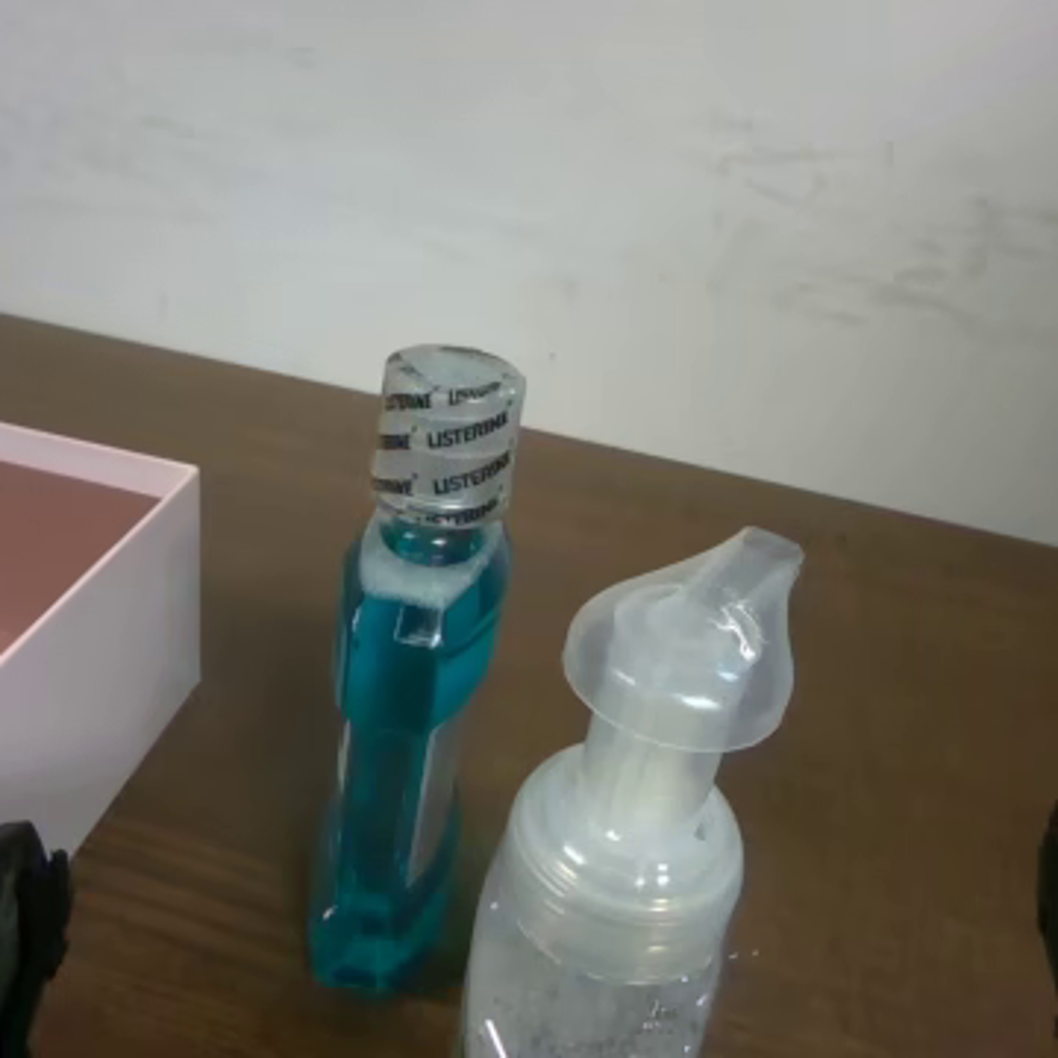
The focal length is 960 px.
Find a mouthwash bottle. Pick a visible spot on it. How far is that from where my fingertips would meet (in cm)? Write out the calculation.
Where the fingertips would meet: pixel (507, 876), depth ≈ 9.5 cm
Mouthwash bottle: pixel (430, 559), depth ≈ 21.3 cm
Ahead = object depth - fingertip depth = 21.3 - 9.5 = 11.8 cm
Right of the fingertips ≈ -1.7 cm
Down from the fingertips ≈ -2.7 cm
Distance = sqrt(ahead^2 + right^2 + down^2) = sqrt(11.8^2 + (-1.7)^2 + (-2.7)^2) = 12.2 cm
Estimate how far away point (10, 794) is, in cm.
24.3
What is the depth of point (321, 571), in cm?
44.9
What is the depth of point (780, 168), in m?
0.543
